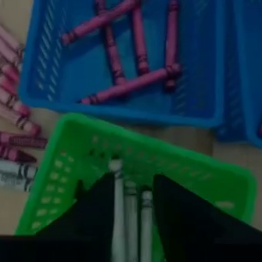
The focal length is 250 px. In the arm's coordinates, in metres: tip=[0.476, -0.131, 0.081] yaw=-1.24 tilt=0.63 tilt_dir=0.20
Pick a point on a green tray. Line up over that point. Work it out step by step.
Green tray: pixel (94, 137)
Spot straight below the gripper: (118, 197)
Error right in the image ≈ -0.017 m
Error up in the image ≈ 0.032 m
Image right, in the arm's axes = (cos(yaw), sin(yaw)) = (cos(-1.24), sin(-1.24)) = (0.325, -0.946)
Image up, in the arm's axes = (-sin(yaw), cos(yaw)) = (0.946, 0.325)
Move = error right × image right + error up × image up = -0.017 × (0.325, -0.946) + 0.032 × (0.946, 0.325) = (0.025, 0.026) m
New position = tip + move = (0.476, -0.131) + (0.025, 0.026) = (0.501, -0.105) m
Length of the move = √(0.025² + 0.026²) = 0.036 m
Lined up already (within 0.02 m)? 0.036 ≥ 0.02, so no
